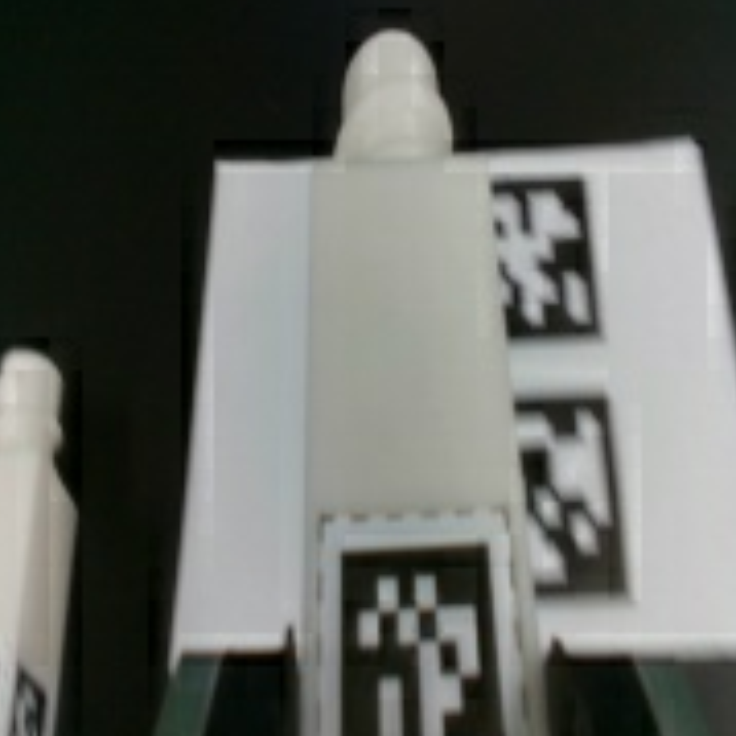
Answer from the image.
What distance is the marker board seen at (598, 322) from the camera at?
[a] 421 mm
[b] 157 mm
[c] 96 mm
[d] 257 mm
d
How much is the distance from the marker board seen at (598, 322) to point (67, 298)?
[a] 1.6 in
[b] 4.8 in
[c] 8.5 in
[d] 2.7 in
c
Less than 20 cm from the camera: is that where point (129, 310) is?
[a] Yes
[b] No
b
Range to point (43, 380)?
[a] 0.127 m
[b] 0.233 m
b
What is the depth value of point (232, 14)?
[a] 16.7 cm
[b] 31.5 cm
b
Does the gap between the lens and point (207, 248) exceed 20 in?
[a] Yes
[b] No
b
